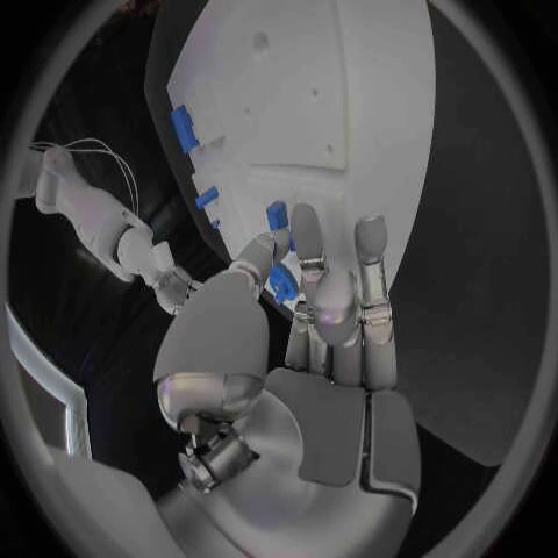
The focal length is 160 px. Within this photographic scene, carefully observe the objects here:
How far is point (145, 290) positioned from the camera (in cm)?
111.0

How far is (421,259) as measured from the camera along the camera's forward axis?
3.62 inches

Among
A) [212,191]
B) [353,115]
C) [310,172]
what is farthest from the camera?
[212,191]

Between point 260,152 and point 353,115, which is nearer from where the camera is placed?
point 353,115

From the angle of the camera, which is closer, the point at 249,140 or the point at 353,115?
the point at 353,115

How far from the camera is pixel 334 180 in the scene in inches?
4.27

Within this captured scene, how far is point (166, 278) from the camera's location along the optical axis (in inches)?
12.64

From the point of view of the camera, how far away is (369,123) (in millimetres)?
70

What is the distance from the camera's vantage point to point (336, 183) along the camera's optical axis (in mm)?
109

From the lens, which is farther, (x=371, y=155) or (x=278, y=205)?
(x=278, y=205)

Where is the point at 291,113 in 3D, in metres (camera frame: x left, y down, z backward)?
(-0.007, -0.096, -0.091)

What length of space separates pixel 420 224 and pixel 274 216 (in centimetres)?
11.9

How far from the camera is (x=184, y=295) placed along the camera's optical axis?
0.346 metres

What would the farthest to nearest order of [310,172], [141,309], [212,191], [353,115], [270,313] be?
[141,309] > [270,313] > [212,191] > [310,172] > [353,115]

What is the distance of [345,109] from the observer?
0.235 ft

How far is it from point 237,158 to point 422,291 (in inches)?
8.80

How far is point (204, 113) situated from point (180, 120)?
0.059 meters

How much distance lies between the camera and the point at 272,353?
701mm

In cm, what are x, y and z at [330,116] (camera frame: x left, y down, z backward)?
(-3.1, -8.2, -7.7)

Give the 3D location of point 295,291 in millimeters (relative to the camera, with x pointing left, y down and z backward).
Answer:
(-21, 15, -234)

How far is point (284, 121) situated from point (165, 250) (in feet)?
0.968

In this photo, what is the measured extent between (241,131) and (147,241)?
10.70 inches

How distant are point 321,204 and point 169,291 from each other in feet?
1.161
